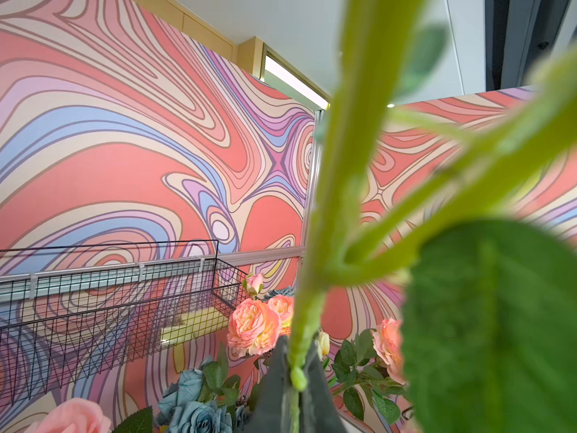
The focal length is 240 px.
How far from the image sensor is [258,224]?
2.556 feet

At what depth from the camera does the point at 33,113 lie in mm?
387

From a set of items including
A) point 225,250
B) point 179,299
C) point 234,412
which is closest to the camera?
point 234,412

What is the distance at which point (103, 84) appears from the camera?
449mm

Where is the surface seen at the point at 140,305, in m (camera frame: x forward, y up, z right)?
(0.542, -0.184, -0.328)

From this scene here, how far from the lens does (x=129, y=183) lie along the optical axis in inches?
19.66

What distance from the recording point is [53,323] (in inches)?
17.05

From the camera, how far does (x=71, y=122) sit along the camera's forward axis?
1.385 feet

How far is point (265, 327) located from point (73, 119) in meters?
0.46

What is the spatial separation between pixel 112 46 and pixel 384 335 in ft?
2.15

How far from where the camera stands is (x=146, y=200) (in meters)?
0.53

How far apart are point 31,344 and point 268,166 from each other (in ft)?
2.08

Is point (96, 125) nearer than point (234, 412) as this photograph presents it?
No

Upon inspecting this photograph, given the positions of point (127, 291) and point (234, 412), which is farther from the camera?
point (127, 291)

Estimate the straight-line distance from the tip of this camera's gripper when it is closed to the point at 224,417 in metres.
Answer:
0.30

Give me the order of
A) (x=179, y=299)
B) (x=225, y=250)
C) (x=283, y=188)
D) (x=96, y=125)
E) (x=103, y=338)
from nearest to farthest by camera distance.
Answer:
(x=96, y=125) → (x=103, y=338) → (x=179, y=299) → (x=225, y=250) → (x=283, y=188)

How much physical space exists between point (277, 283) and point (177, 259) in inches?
16.42

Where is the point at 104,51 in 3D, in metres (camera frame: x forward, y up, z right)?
(0.445, 0.285, -0.339)

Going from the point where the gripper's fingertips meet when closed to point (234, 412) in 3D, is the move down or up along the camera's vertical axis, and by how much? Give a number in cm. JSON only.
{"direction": "down", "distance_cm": 19.9}

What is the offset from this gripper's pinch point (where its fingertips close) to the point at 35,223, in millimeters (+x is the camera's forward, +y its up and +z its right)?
(306, 38, -417)

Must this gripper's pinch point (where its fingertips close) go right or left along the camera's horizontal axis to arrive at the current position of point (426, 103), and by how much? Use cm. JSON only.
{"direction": "right", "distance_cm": 39.8}

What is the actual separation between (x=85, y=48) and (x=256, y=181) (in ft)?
1.50

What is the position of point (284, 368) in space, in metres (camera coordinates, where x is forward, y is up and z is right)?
(0.078, -0.045, -0.001)

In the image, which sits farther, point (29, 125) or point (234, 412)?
point (29, 125)

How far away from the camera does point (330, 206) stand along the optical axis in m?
0.08

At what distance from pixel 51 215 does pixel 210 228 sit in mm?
309

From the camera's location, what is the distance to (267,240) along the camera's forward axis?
32.32 inches
